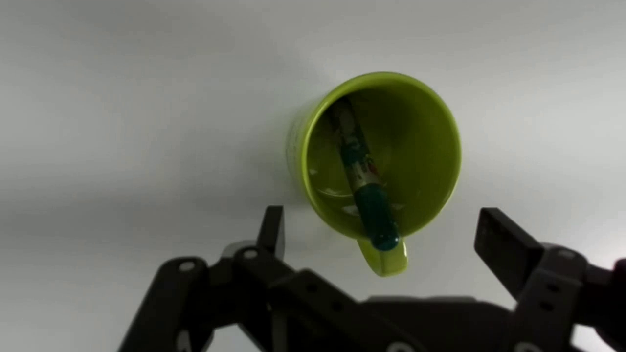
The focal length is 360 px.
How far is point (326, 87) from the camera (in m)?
0.264
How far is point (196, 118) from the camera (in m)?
0.254
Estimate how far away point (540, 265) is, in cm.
10.7
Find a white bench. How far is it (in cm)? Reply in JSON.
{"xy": [122, 98], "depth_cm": 24.5}
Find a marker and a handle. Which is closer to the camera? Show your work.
Marker: at (374, 210), depth ≈ 18.4 cm
Handle: at (392, 265), depth ≈ 21.0 cm
Depths: 18.4 < 21.0
Closer: marker
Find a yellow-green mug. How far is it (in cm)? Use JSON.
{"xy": [430, 147], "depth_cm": 21.3}
